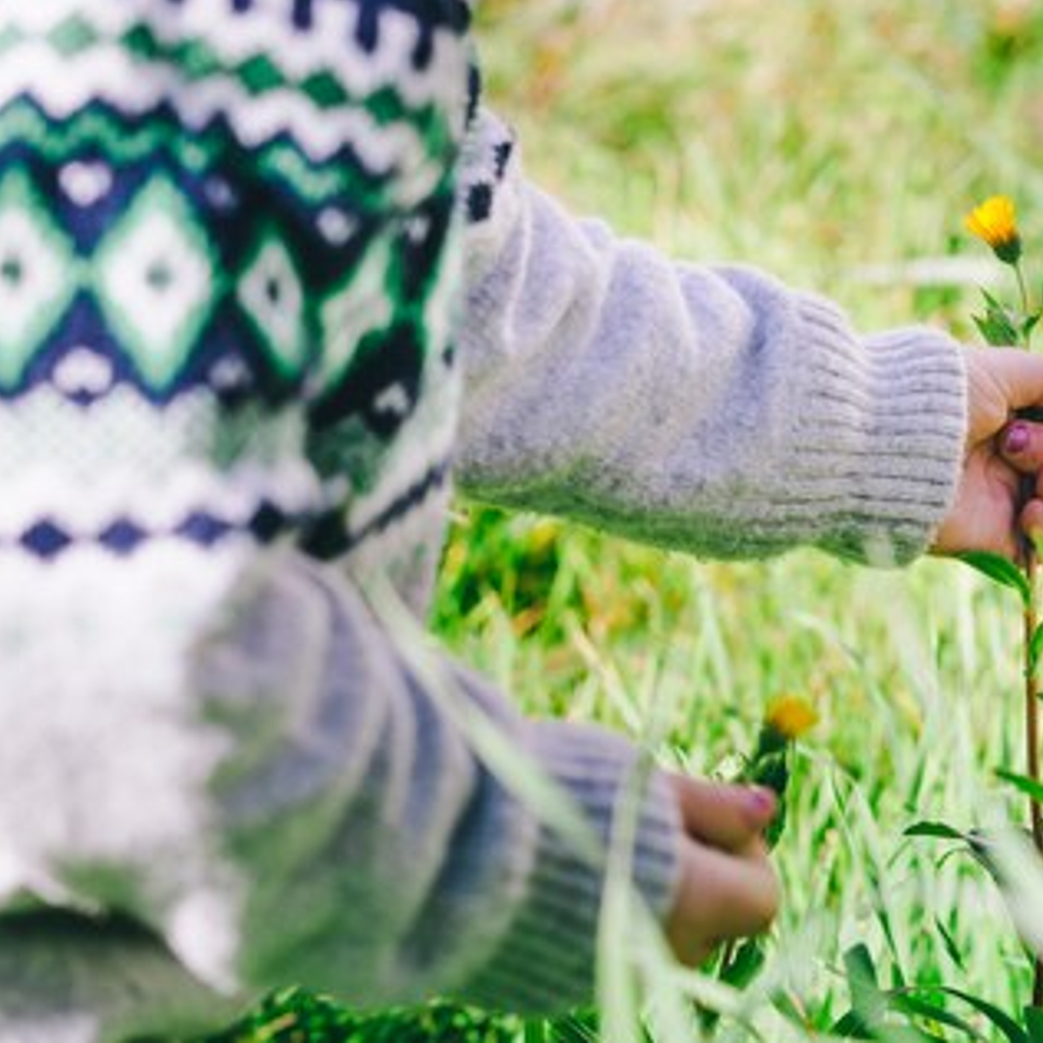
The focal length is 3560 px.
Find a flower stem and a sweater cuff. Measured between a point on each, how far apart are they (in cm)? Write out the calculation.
Flower stem: pixel (1034, 777), depth ≈ 101.1 cm
Sweater cuff: pixel (575, 879), depth ≈ 90.0 cm
Offset in the image plane ≈ 11.9 cm
Depth offset = 101.1 - 90.0 = 11.1 cm
Total distance = √(offset in the image plane² + depth offset²) = √(11.9² + 11.1²) = 16.3 cm
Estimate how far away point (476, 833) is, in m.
0.885
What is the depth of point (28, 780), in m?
0.833
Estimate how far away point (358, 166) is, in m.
0.869
